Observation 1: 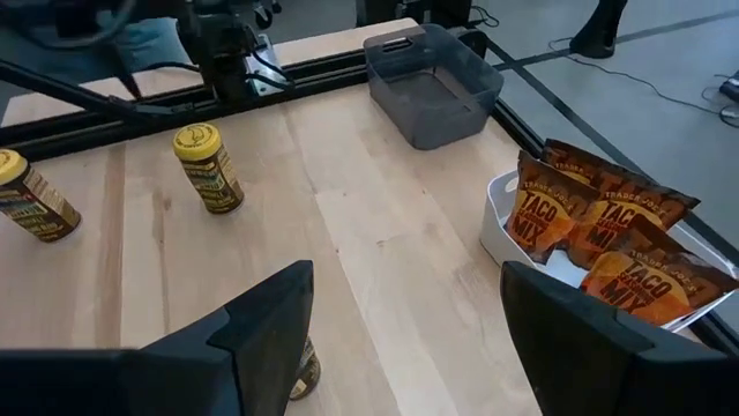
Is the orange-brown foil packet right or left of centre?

right

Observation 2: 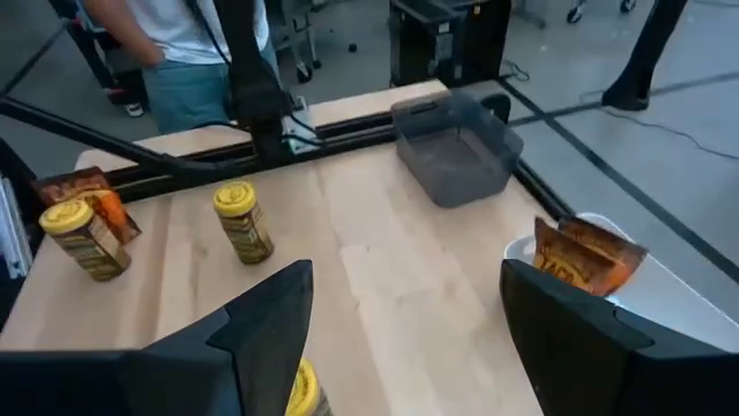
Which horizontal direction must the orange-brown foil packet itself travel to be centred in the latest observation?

right

